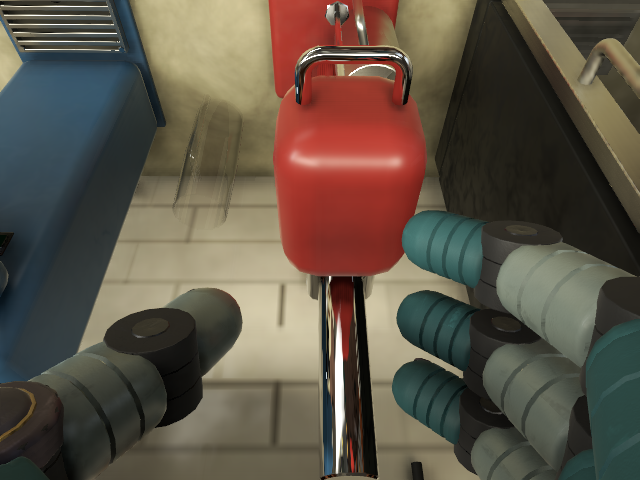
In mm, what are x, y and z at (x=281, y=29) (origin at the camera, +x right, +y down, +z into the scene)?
(-48, -264, 567)

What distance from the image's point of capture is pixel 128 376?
5.53 inches

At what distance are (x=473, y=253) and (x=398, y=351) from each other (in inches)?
18.05

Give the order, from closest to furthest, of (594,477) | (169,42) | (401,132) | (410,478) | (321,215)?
(594,477), (401,132), (321,215), (410,478), (169,42)

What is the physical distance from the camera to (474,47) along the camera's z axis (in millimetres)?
574

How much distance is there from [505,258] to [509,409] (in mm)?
49

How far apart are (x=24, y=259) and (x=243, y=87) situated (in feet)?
1.279

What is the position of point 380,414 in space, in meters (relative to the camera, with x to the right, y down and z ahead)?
(0.072, 0.209, 0.540)

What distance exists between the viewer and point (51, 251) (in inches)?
16.17

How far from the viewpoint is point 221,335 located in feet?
0.588

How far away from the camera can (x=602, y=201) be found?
320mm

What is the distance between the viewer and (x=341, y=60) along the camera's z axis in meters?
0.256

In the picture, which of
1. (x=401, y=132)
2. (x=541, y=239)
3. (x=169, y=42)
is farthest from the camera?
(x=169, y=42)

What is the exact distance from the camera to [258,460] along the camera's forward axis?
507 millimetres

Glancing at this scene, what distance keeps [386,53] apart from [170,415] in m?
0.212

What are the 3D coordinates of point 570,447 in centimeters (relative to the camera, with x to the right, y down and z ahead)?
(6.8, 5.7, 12.3)

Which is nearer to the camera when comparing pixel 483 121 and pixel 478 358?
pixel 478 358

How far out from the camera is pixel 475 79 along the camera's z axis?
0.570 metres

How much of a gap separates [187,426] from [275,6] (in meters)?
0.512

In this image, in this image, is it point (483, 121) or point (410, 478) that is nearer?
point (410, 478)

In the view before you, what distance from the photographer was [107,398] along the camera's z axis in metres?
0.133

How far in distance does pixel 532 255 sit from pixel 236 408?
48.0 centimetres

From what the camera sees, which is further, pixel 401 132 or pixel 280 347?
pixel 280 347
